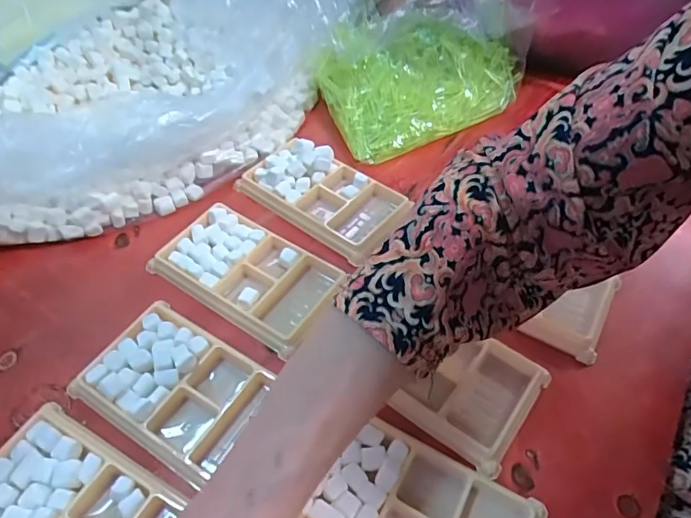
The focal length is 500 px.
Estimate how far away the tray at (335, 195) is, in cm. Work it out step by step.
Edge pixels: (267, 157), (387, 237)
Real span ≈ 11.8 cm
Span in pixels = sqrt((387 - 267)^2 + (237 - 157)^2) = 144 px
Distance from the camera = focal length * real span / span in pixels = 500 * 11.8 / 144 = 41.0 cm
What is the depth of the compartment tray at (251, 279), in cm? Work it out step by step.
Edge pixels: (178, 233), (313, 321)
Real span ≈ 11.7 cm
Span in pixels = sqrt((313 - 178)^2 + (321 - 233)^2) = 161 px
Distance from the camera = focal length * real span / span in pixels = 500 * 11.7 / 161 = 36.3 cm
